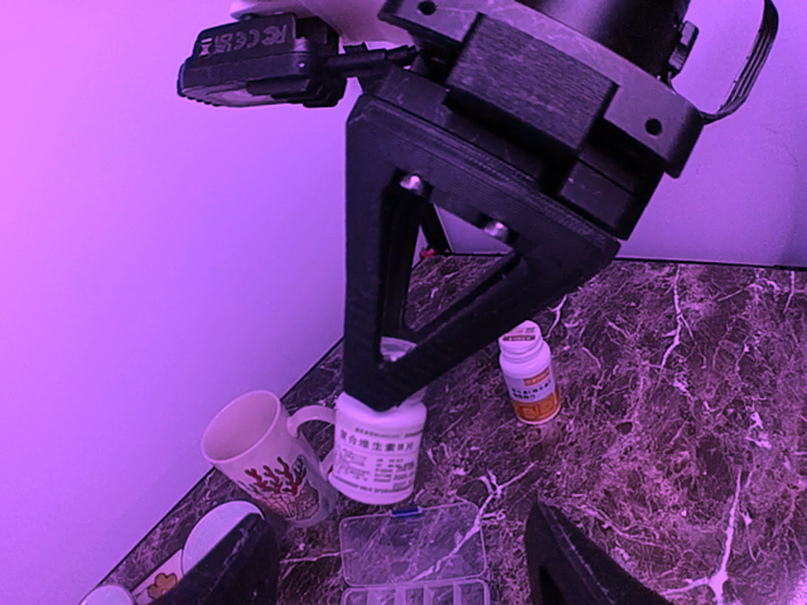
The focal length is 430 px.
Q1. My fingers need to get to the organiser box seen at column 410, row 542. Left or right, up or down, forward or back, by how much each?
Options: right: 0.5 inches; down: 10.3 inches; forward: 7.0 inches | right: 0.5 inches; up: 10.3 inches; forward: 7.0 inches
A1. right: 0.5 inches; down: 10.3 inches; forward: 7.0 inches

